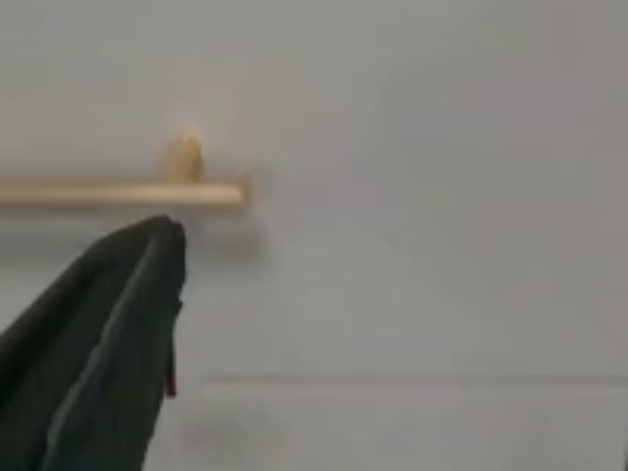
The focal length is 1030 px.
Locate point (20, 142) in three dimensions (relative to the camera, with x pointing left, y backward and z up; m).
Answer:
(0.087, -0.335, 0.028)

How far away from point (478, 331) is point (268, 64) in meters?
0.126

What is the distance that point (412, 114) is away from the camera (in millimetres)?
310

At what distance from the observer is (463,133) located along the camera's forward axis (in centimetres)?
31.2

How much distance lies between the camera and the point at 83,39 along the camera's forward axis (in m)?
0.308

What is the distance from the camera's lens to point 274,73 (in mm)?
308

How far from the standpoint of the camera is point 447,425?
401 mm

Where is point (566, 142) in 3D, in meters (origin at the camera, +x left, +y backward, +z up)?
(-0.078, -0.310, 0.029)

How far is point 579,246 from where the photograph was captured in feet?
1.100

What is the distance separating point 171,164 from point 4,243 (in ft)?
0.232

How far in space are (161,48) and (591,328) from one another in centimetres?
17.4

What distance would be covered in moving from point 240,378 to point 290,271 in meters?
0.060

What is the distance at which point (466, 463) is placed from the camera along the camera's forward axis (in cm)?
41.5

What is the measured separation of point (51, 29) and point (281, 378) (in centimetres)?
15.4

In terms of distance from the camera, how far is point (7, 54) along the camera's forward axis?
1.032ft

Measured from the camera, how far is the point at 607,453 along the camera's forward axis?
40.2 cm

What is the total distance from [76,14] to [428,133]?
105mm

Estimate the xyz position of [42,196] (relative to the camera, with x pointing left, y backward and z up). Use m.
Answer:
(0.078, -0.322, 0.011)
